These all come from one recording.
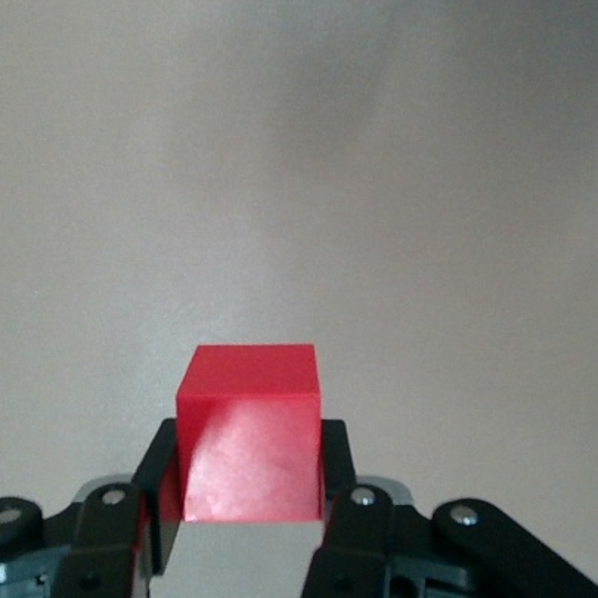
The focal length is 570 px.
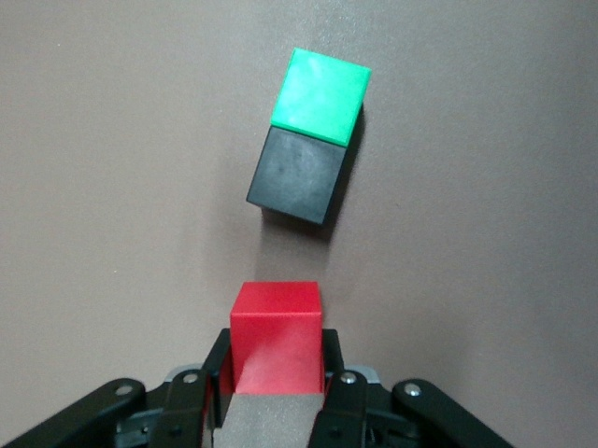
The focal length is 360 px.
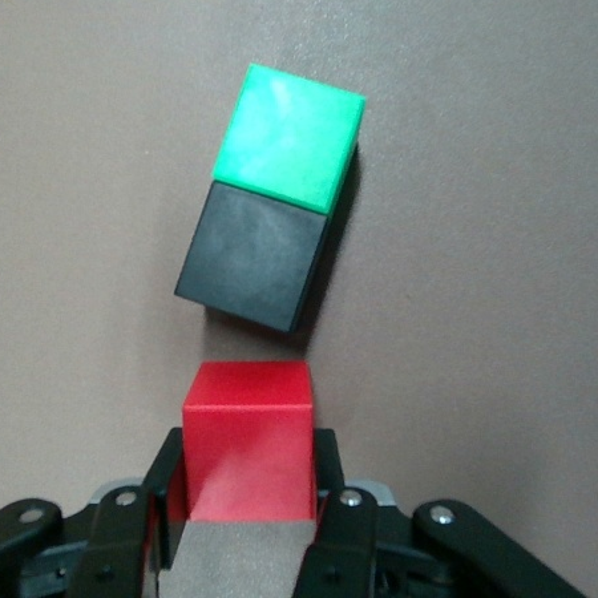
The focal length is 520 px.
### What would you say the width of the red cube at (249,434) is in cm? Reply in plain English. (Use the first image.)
Close to 3.5 centimeters.

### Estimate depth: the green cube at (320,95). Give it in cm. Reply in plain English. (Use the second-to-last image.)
The green cube at (320,95) sits about 16.2 centimeters away.

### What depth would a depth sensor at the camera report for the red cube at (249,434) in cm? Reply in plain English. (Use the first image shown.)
13.7 centimeters from the camera.

